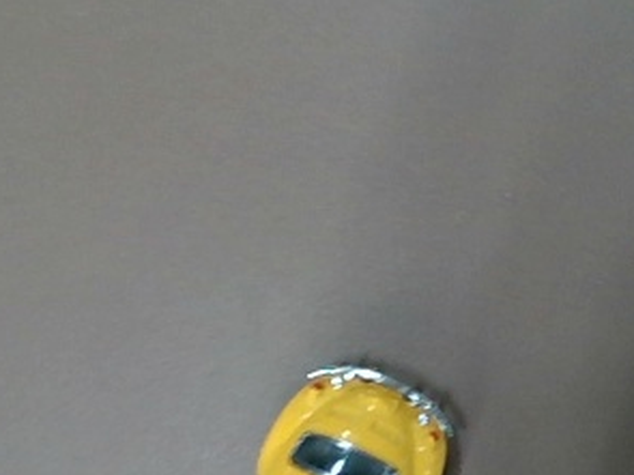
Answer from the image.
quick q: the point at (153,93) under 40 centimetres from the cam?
yes
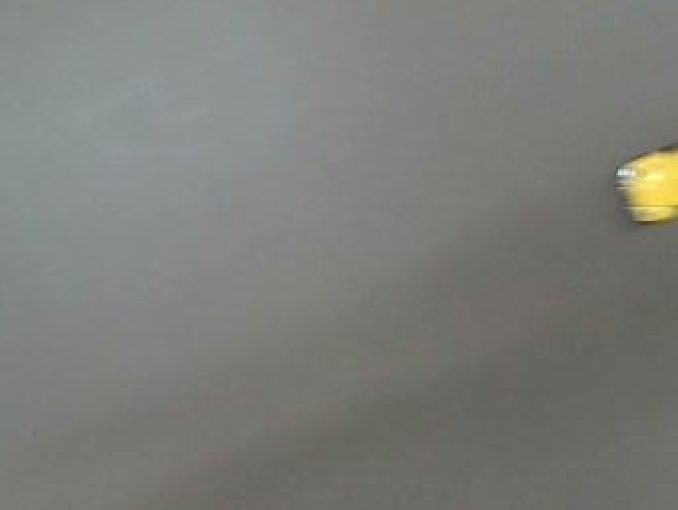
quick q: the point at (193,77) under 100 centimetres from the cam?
yes
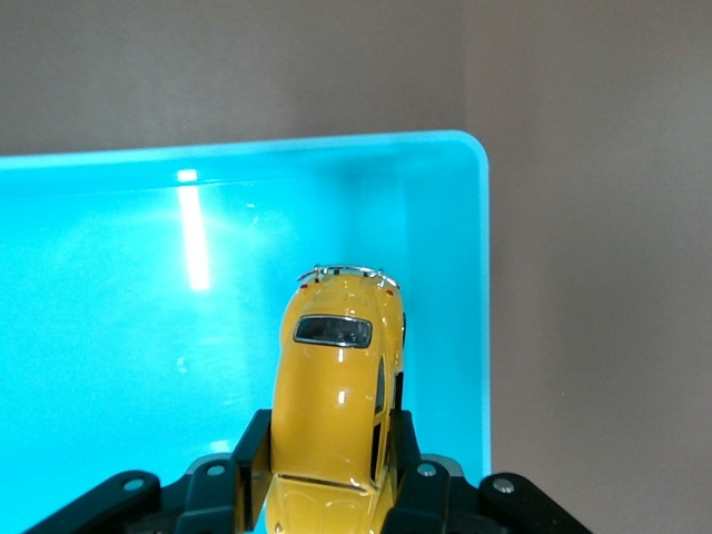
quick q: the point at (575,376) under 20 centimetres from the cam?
no
